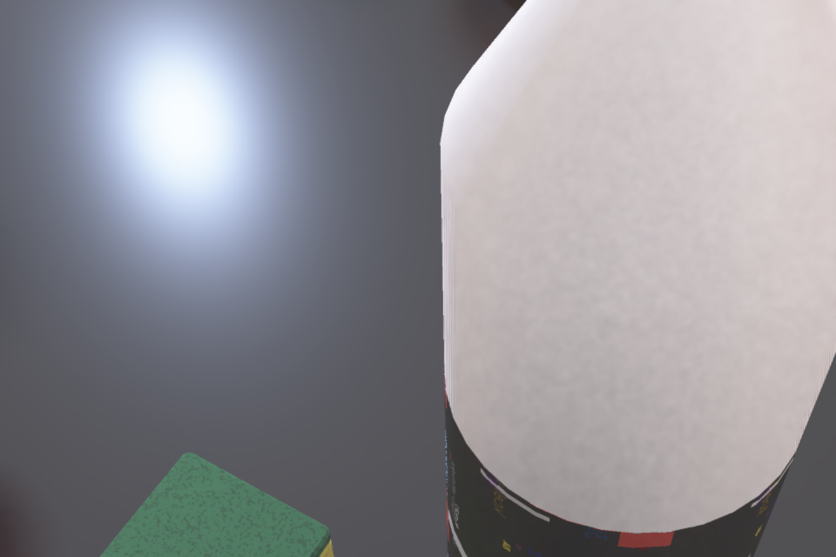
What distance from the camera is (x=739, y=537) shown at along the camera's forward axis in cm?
29.9

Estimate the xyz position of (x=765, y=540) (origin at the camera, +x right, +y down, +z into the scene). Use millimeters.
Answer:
(123, 93, 447)

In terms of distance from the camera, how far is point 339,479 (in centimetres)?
46.6

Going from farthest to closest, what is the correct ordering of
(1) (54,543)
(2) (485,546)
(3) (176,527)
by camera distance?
(1) (54,543)
(3) (176,527)
(2) (485,546)

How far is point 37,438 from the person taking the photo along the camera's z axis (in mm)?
481

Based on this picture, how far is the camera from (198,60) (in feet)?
2.010

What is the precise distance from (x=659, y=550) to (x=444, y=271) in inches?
3.25

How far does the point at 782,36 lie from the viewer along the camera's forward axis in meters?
0.202

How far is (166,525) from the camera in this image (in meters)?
0.425

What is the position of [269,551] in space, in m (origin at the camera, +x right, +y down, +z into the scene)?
(-0.049, 0.091, 0.418)

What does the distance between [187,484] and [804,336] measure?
259mm

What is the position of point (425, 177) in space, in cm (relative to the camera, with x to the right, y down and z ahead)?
(0.3, -4.5, 56.0)

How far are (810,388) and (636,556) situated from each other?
0.060 metres

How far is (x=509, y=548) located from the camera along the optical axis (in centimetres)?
30.9

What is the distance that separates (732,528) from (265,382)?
0.243 meters

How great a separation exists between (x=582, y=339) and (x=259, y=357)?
0.947ft

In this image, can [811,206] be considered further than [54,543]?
No

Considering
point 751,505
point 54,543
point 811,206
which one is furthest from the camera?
point 54,543

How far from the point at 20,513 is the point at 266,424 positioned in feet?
0.311

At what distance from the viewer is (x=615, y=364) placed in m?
0.232

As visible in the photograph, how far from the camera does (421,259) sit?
1.742ft

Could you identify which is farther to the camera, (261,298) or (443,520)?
(261,298)
